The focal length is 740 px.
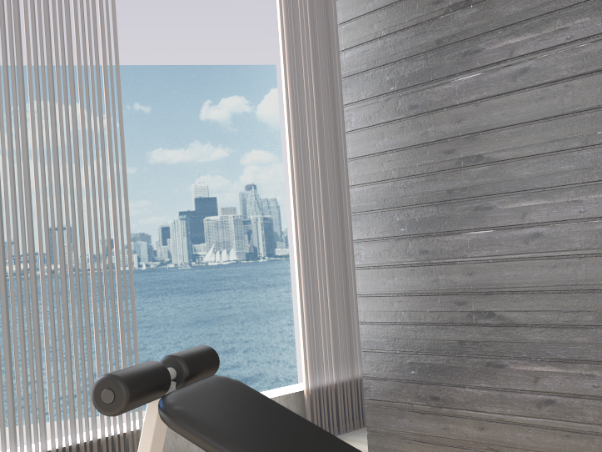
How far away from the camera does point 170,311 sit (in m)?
31.9

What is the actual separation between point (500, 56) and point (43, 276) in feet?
6.42

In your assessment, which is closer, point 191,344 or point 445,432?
point 445,432

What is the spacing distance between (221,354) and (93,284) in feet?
97.5

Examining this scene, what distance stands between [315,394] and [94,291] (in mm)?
1339

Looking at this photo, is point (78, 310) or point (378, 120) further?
point (378, 120)

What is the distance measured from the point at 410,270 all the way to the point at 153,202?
97.2 feet

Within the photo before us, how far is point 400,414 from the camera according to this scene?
3225 mm

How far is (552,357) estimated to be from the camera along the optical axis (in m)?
2.67

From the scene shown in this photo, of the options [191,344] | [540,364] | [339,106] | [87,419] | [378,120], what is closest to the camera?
[540,364]

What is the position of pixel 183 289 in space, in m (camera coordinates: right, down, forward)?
(-5.05, 2.75, 32.05)

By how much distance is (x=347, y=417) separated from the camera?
3938 millimetres

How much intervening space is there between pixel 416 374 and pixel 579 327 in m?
0.80

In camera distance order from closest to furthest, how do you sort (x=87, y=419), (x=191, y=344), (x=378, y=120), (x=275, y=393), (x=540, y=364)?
(x=540, y=364) → (x=87, y=419) → (x=378, y=120) → (x=275, y=393) → (x=191, y=344)

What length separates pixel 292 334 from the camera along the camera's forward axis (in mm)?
32862

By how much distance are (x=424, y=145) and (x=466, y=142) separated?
22cm

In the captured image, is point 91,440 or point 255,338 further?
point 255,338

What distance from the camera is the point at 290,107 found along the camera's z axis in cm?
389

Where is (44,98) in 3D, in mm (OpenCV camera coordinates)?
(-1010, -500, 2982)

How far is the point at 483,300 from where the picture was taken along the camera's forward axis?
2.89 meters

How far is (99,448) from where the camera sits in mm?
3089

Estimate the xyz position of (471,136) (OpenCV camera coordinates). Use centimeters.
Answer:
(68, -36, 292)

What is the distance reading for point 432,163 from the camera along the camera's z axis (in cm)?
307
